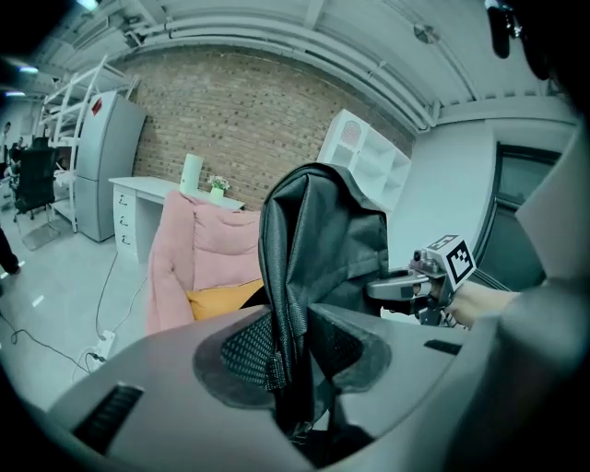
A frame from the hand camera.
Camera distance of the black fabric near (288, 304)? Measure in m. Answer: 0.10 metres
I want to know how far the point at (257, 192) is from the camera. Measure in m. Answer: 1.42 metres
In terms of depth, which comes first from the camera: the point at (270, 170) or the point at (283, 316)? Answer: the point at (283, 316)
